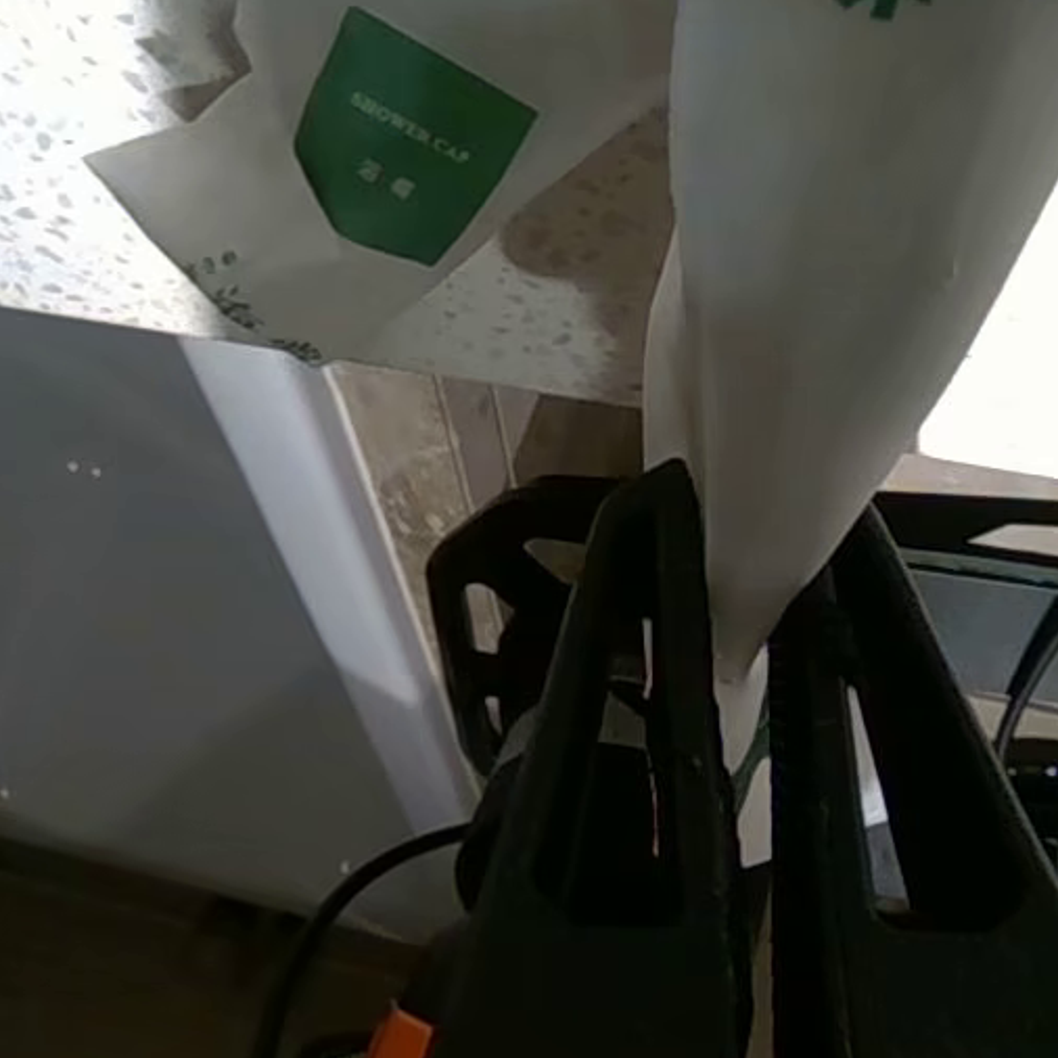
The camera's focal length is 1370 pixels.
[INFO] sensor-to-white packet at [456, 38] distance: 18 centimetres
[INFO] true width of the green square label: 3 centimetres
